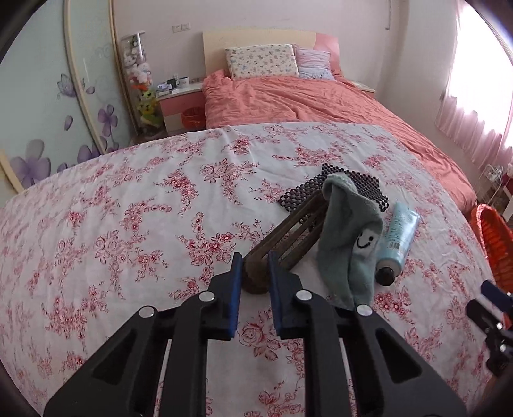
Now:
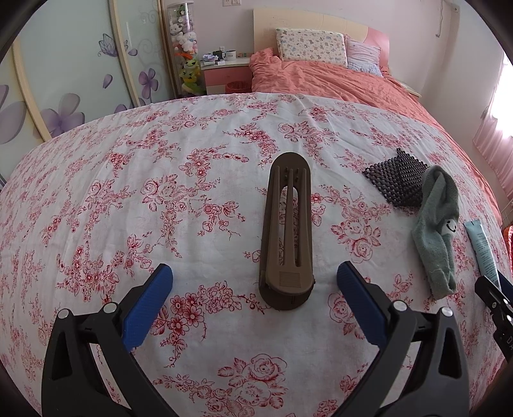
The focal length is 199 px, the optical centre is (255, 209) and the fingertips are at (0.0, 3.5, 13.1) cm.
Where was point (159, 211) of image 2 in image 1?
[107, 263]
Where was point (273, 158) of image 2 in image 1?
[192, 204]
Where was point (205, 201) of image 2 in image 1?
[138, 252]
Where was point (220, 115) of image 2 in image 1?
[153, 164]
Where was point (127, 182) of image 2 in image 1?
[83, 239]
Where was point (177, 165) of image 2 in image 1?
[118, 220]
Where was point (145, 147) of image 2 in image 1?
[95, 204]
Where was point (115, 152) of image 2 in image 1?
[73, 211]
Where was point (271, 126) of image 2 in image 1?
[193, 170]
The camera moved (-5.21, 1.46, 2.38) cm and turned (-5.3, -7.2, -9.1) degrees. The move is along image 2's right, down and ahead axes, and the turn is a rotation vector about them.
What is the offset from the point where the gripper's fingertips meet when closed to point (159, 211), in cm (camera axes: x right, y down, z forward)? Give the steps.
In image 1: (107, 263)
Lens distortion: too large to triangulate
Estimated depth ≈ 13.9 cm
Right of the camera ≈ -7.3 cm
Down from the camera ≈ 0.2 cm
From the fingertips = (right, down, depth) − fingertips = (-7.3, 0.2, 13.9) − (0.0, 3.5, 13.1) = (-7.3, -3.3, 0.8) cm
Between the fingers? no
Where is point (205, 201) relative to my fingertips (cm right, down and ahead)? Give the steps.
In image 1: (138, 252)
Lens distortion: too large to triangulate
Estimated depth ≈ 14.4 cm
Right of the camera = (x − centre x) × depth / focal length = (205 − 255) × 14.4 / 199 = -3.6 cm
Down from the camera = (y − centre y) × depth / focal length = (201 − 209) × 14.4 / 199 = -0.6 cm
From the fingertips = (right, down, depth) − fingertips = (-3.6, -0.6, 14.4) − (0.0, 3.5, 13.1) = (-3.6, -4.1, 1.3) cm
Between the fingers? no
